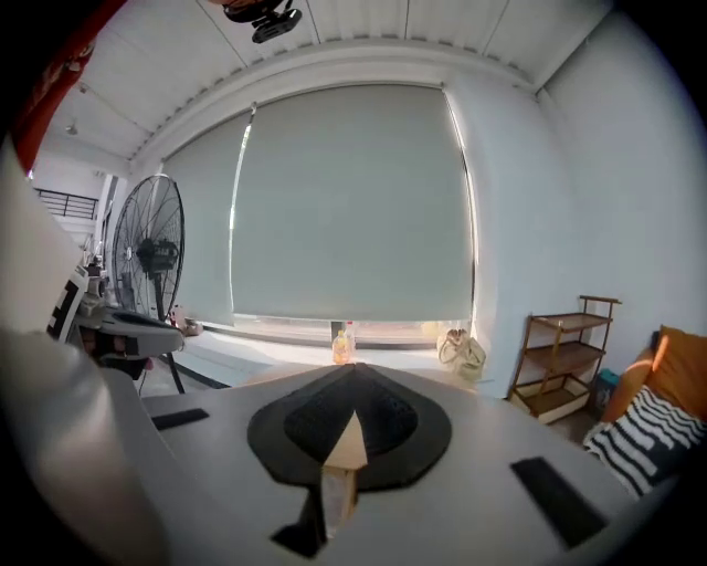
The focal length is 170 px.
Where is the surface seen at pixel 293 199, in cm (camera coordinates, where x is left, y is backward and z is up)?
(43.4, -102.6, 55.5)

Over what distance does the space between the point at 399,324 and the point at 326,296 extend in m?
0.523

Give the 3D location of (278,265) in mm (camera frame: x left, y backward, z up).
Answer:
(529, -1062, 100)

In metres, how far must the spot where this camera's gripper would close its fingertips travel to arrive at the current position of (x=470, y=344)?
0.978

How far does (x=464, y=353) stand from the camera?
0.773m

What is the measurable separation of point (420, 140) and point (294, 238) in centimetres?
112.8

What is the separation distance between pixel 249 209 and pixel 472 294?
170.3 cm

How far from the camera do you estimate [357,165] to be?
3.205ft

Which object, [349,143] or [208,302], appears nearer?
[349,143]

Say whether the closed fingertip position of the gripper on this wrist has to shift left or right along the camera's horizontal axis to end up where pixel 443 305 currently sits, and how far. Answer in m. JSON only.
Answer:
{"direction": "right", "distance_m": 0.568}

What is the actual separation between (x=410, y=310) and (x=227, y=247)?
4.721ft

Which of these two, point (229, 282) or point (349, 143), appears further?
point (229, 282)

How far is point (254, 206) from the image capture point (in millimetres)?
1054

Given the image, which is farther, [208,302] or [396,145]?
[208,302]

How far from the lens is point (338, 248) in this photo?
40.24 inches

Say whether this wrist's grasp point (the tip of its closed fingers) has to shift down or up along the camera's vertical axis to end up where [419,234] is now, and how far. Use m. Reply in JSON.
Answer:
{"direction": "up", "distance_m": 0.339}

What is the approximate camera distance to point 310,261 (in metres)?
1.042

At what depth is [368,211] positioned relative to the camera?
3.256 feet

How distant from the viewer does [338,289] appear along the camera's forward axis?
103.9 centimetres

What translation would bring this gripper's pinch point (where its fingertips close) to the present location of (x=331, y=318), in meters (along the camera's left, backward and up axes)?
(0.155, -0.950, -0.197)

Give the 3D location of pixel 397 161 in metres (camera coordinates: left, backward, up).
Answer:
(-0.270, -0.955, 0.796)

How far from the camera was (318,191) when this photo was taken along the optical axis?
1009 mm

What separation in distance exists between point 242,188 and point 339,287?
1.110 metres

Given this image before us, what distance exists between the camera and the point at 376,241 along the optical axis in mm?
1001

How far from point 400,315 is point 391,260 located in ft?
1.159
